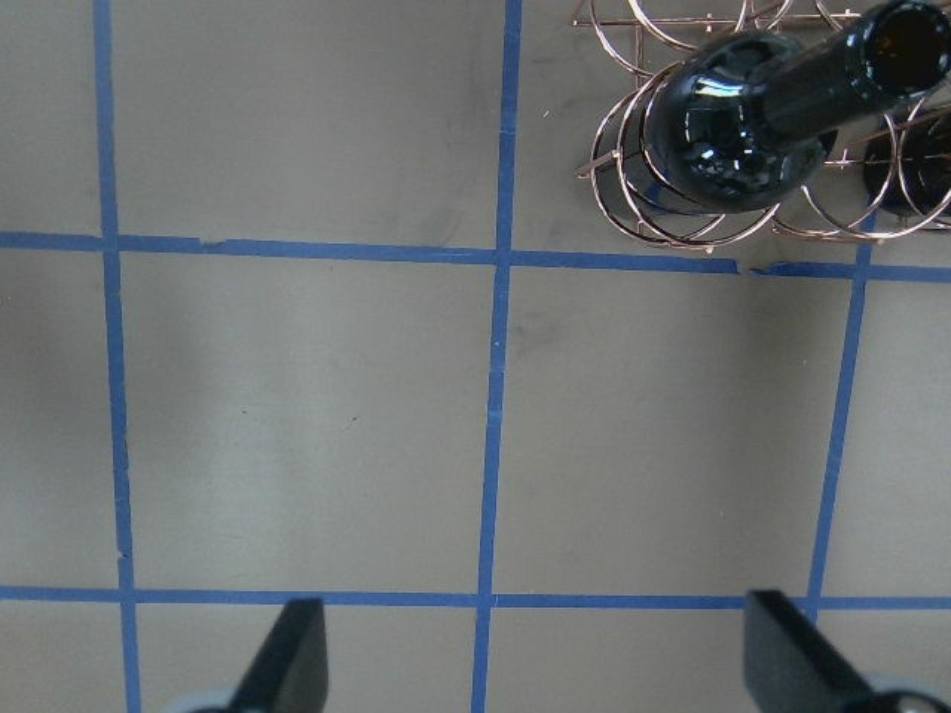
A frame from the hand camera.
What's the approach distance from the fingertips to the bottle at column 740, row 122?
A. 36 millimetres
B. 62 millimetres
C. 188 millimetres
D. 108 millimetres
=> D
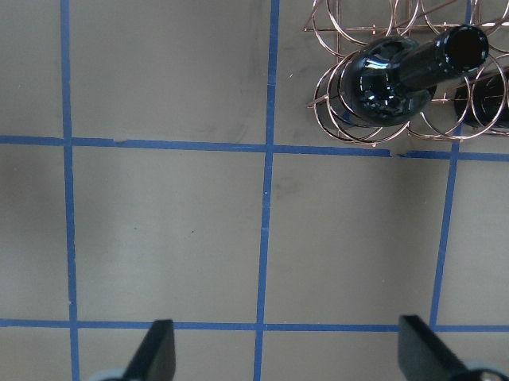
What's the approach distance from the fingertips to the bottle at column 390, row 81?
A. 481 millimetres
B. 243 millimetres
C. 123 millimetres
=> C
